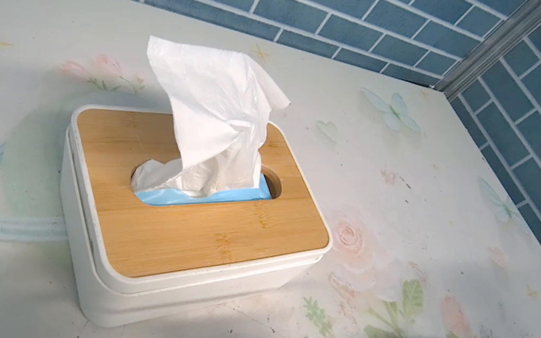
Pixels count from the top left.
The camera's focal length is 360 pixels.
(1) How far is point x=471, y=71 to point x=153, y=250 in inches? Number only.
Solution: 31.1
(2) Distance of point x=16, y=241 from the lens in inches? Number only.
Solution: 8.4
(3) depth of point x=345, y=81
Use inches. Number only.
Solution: 24.5
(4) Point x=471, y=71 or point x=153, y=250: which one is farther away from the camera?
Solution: point x=471, y=71
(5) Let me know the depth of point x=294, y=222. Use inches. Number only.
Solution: 10.5
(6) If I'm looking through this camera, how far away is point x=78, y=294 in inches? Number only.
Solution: 8.4
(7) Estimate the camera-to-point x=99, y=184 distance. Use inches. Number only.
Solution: 7.7
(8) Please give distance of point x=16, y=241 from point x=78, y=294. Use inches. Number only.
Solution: 2.2
